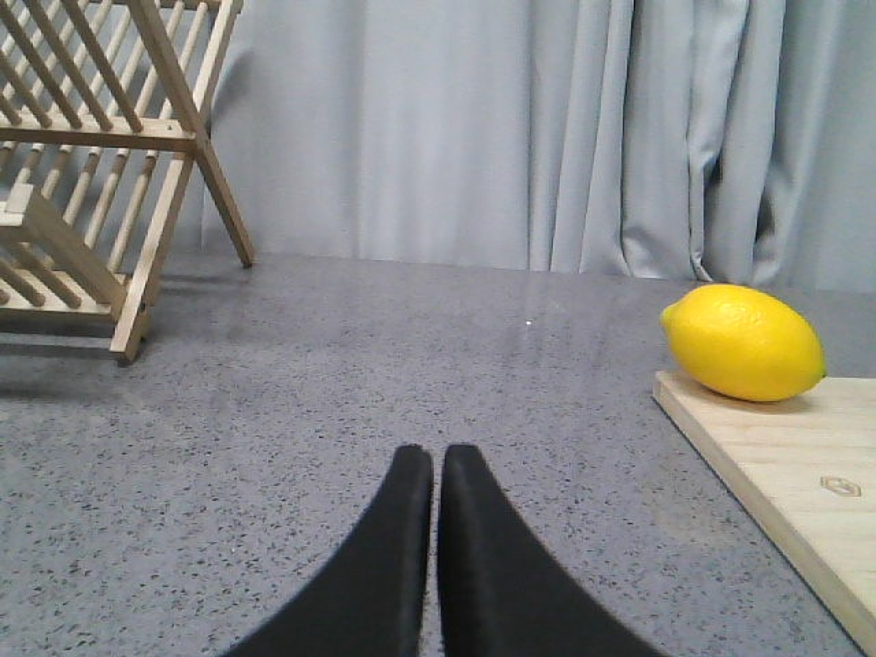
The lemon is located 31 cm from the end effector's fingertips.
